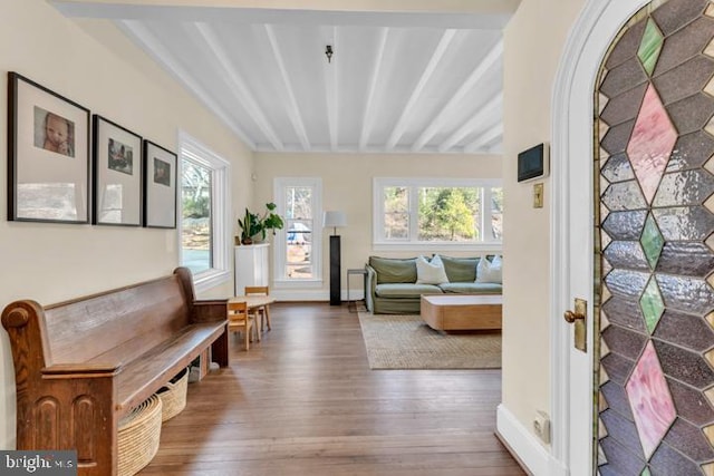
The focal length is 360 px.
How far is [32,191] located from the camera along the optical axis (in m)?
1.73

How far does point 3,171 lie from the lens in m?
1.61

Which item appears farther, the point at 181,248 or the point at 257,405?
the point at 181,248

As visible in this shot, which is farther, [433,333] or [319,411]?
[433,333]

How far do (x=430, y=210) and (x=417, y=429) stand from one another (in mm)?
4635

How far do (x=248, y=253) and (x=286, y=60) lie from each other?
109 inches

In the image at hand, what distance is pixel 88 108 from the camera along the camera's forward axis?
2135 millimetres

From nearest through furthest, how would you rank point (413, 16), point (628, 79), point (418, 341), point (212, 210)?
point (628, 79) → point (413, 16) → point (418, 341) → point (212, 210)

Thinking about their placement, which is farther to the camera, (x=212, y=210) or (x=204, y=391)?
(x=212, y=210)

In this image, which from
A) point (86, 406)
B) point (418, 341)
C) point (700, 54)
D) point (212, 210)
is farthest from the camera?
point (212, 210)

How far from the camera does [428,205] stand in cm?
642

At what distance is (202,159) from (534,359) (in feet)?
12.7

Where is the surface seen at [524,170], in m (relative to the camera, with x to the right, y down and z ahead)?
(0.84, -0.34, 1.79)

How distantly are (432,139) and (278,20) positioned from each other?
4.19 m

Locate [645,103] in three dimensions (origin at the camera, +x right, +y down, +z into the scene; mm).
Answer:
(904, -423, 1118)

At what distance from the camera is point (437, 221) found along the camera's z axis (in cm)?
643

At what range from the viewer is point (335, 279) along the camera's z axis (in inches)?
236

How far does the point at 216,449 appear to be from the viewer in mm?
2025

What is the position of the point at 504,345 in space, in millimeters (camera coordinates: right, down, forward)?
(883, 639, 2131)

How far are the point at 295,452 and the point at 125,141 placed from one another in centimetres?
230

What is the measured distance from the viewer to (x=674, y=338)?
40.6 inches

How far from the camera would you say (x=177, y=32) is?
260 cm

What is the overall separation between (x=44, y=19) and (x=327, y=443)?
273cm
